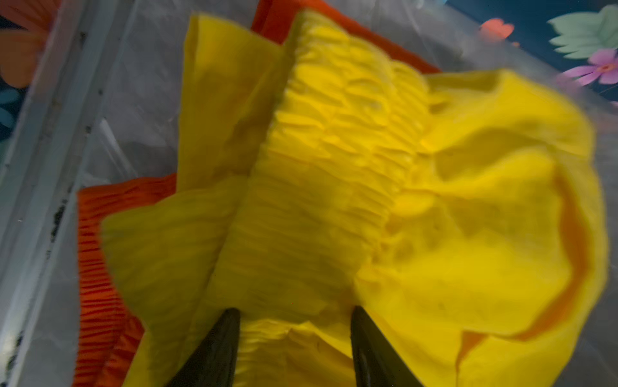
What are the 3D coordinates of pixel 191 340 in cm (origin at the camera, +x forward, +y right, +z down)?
(8.1, -3.9, 5.1)

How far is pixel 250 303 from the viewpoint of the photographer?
0.278 feet

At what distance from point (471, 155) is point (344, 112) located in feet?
0.205

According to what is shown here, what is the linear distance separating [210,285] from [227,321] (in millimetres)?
14

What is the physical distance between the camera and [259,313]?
8.6 cm

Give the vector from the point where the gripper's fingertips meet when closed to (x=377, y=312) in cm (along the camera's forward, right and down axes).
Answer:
(0.9, 3.9, 0.1)

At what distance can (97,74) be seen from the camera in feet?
0.416

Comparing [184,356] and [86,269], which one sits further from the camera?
[86,269]

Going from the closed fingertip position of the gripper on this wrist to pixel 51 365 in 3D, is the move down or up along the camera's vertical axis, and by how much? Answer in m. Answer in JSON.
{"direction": "down", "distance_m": 0.033}

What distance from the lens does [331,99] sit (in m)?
0.084

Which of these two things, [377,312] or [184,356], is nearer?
[184,356]

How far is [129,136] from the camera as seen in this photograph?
0.418 feet

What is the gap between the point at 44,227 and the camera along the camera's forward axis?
0.119 m

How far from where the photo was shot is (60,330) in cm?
11.6

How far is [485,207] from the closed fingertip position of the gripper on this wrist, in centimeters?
9.9

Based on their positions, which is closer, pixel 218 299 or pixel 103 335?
pixel 218 299

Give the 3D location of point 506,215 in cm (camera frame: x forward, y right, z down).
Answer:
(9.9, 9.7, 0.8)

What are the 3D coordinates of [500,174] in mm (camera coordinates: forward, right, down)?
(98, 93, -9)

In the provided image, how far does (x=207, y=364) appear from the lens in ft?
0.201

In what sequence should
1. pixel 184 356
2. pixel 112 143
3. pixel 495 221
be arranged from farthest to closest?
1. pixel 112 143
2. pixel 495 221
3. pixel 184 356

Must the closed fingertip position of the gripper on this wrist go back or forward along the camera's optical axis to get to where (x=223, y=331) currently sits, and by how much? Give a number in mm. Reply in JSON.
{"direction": "back", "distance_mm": 21}

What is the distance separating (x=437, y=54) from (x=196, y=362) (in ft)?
0.830

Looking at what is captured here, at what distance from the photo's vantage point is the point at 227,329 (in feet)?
0.244

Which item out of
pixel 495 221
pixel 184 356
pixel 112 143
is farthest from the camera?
pixel 112 143

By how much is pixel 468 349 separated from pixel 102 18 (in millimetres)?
273

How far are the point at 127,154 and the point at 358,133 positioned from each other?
0.130m

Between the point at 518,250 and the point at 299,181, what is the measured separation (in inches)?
4.09
